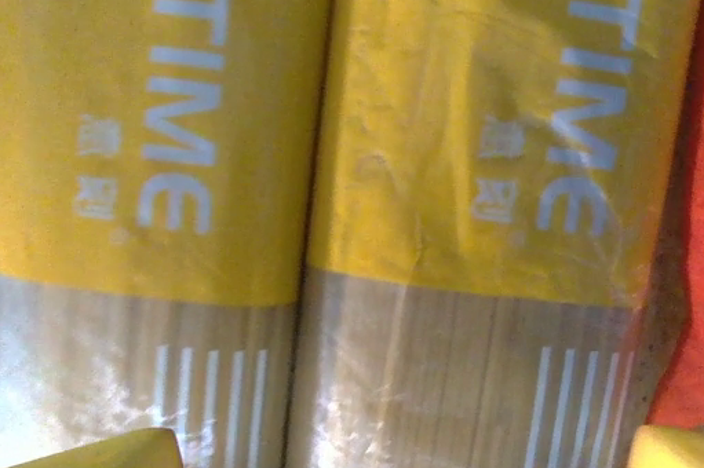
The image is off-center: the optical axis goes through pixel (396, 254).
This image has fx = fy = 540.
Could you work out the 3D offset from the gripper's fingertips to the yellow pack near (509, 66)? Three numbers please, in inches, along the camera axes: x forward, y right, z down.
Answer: [0.7, 0.9, -2.9]
